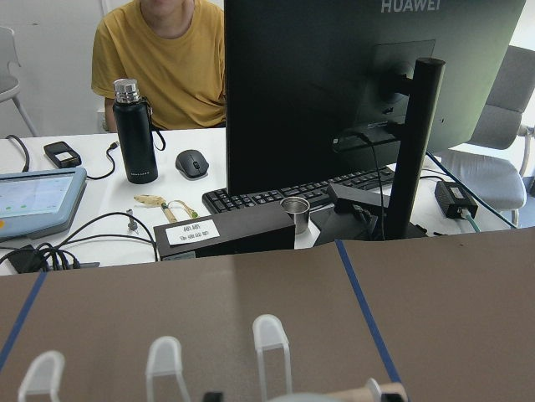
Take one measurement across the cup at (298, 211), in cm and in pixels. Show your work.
True span ≈ 6.7 cm
Edge pixels: (291, 196), (307, 228)
Span in the image = √((307 − 291)² + (228 − 196)²) = 36 px
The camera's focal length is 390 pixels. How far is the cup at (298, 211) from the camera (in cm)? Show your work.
Distance = focal length × true span / span in the image = 390 × 6.7 / 36 = 72.6 cm
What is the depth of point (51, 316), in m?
0.445
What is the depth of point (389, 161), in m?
0.687
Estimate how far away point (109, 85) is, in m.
1.381
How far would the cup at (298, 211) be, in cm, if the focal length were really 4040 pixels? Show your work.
Distance = focal length × true span / span in the image = 4040 × 6.7 / 36 = 751.9 cm
